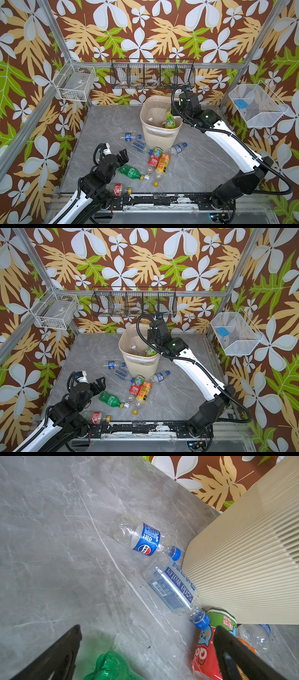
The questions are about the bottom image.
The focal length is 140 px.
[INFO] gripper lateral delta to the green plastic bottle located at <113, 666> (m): left by 0.039
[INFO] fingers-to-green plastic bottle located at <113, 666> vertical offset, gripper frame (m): down by 0.095
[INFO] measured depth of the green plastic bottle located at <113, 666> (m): 0.163
